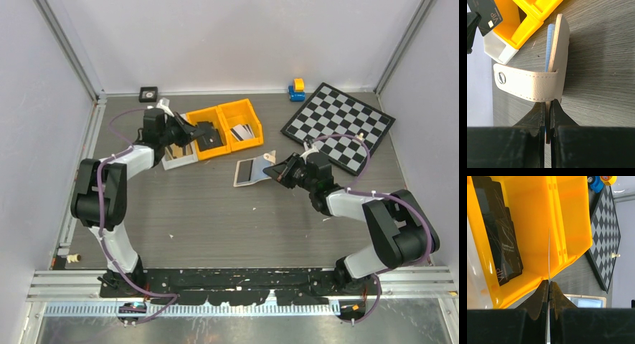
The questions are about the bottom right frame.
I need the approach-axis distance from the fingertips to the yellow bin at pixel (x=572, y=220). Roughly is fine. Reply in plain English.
For the fingertips to be even with the yellow bin at pixel (x=572, y=220), the arm must advance 0.19m.
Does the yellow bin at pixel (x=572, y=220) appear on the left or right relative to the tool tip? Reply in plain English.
Relative to the end effector, the yellow bin at pixel (x=572, y=220) falls on the right.
